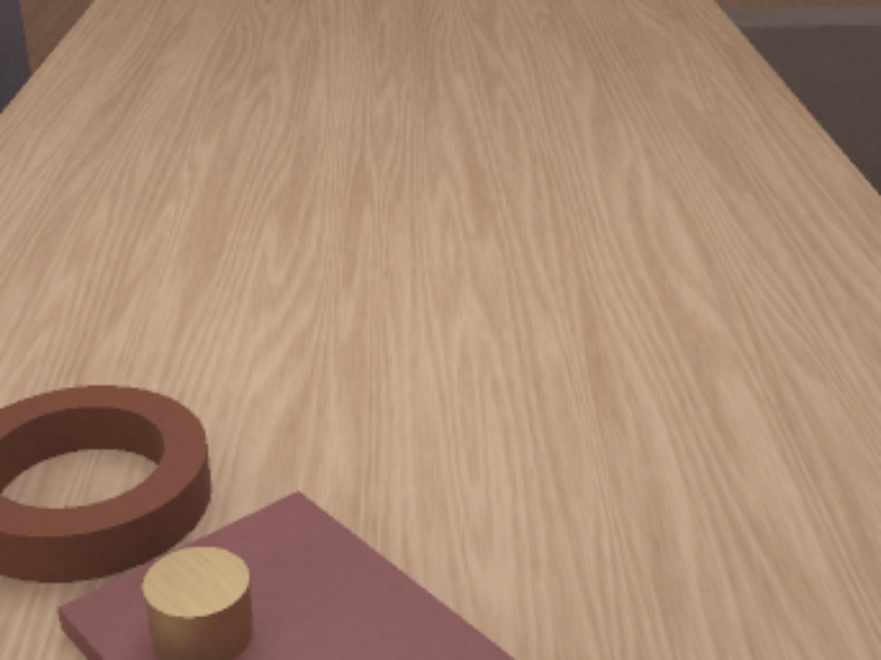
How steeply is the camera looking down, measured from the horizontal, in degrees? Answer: 29 deg
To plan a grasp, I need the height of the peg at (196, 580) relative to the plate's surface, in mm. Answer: 25 millimetres
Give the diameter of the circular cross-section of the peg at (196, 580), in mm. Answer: 38 millimetres
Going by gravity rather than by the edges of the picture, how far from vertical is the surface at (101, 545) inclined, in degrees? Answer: 1 deg
